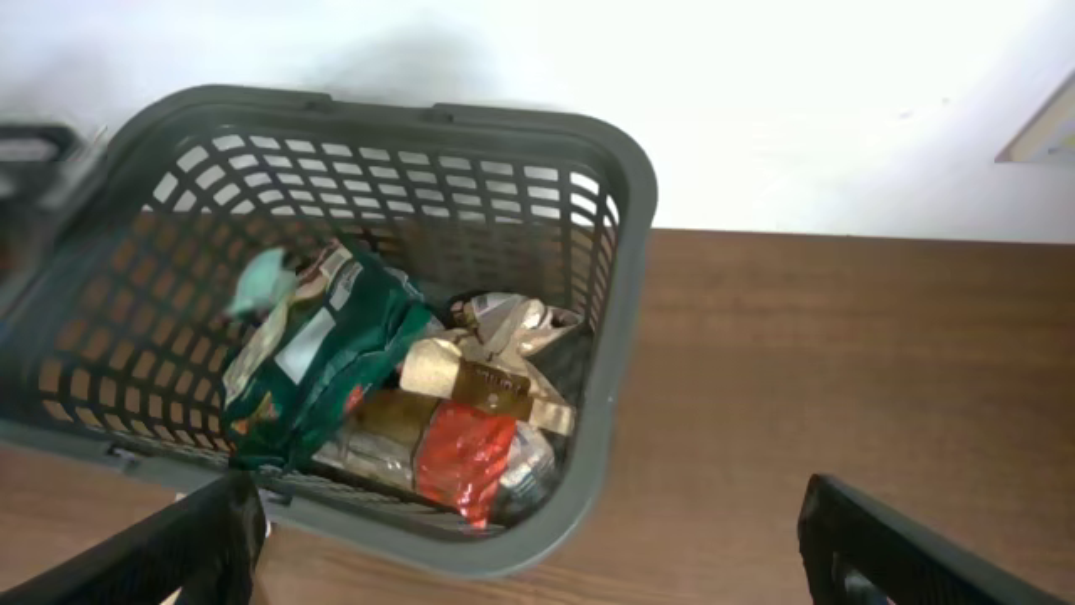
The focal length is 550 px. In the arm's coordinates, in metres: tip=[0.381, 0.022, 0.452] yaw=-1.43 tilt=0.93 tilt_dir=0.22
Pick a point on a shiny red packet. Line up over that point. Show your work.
Shiny red packet: at (462, 462)
Spot straight below the gripper: (589, 577)
Gap right in the image ≈ -0.098 m
Gap up in the image ≈ 0.081 m
Image right, in the arm's axes = (cos(yaw), sin(yaw)) = (cos(-1.43), sin(-1.43)) = (0.140, -0.990)
Image up, in the arm's axes = (-sin(yaw), cos(yaw)) = (0.990, 0.140)
Move = gap right * image right + gap up * image up = -0.098 * (0.140, -0.990) + 0.081 * (0.990, 0.140) = (0.066, 0.108) m
New position = tip + move = (0.381, 0.022) + (0.066, 0.108) = (0.447, 0.130) m
Length of the move = sqrt(0.066^2 + 0.108^2) = 0.127 m
Lined up before moving (within 0.02 m)? 0.127 >= 0.02, so no
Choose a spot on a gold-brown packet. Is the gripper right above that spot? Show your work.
Gold-brown packet: at (487, 387)
Spot straight below the gripper: (589, 577)
Gap right in the image ≈ -0.075 m
Gap up in the image ≈ 0.139 m
Image right, in the arm's axes = (cos(yaw), sin(yaw)) = (cos(-1.43), sin(-1.43)) = (0.140, -0.990)
Image up, in the arm's axes = (-sin(yaw), cos(yaw)) = (0.990, 0.140)
Move = gap right * image right + gap up * image up = -0.075 * (0.140, -0.990) + 0.139 * (0.990, 0.140) = (0.127, 0.094) m
New position = tip + move = (0.381, 0.022) + (0.127, 0.094) = (0.508, 0.116) m
Length of the move = sqrt(0.127^2 + 0.094^2) = 0.158 m
Lined up (within 0.02 m)? 0.158 >= 0.02, so no
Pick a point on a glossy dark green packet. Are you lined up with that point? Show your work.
Glossy dark green packet: at (345, 345)
Spot straight below the gripper: (589, 577)
Gap right in the image ≈ -0.184 m
Gap up in the image ≈ 0.161 m
Image right, in the arm's axes = (cos(yaw), sin(yaw)) = (cos(-1.43), sin(-1.43)) = (0.140, -0.990)
Image up, in the arm's axes = (-sin(yaw), cos(yaw)) = (0.990, 0.140)
Move = gap right * image right + gap up * image up = -0.184 * (0.140, -0.990) + 0.161 * (0.990, 0.140) = (0.134, 0.205) m
New position = tip + move = (0.381, 0.022) + (0.134, 0.205) = (0.515, 0.227) m
Length of the move = sqrt(0.134^2 + 0.205^2) = 0.245 m
Lined up (within 0.02 m)? 0.245 >= 0.02, so no
